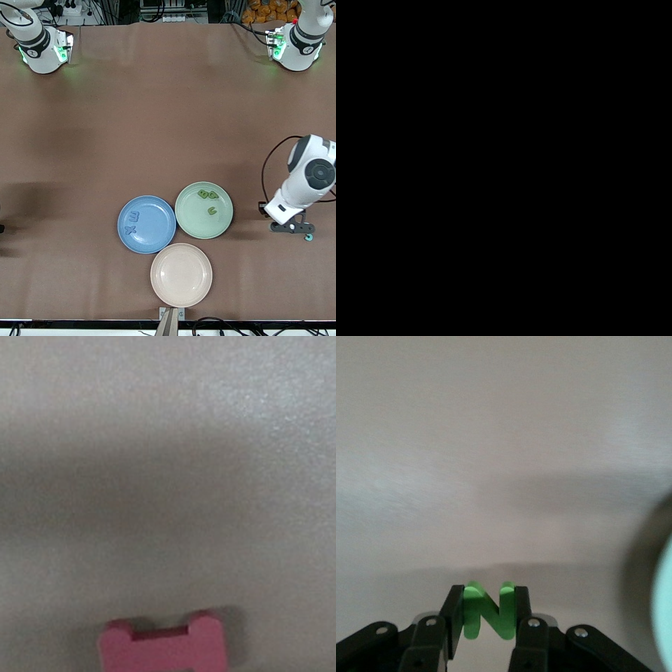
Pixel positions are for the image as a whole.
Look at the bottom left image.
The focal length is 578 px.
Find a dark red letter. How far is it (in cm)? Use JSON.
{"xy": [164, 652], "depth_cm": 15.0}
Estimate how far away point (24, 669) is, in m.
0.157
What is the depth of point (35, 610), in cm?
15.4
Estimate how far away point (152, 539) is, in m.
0.151
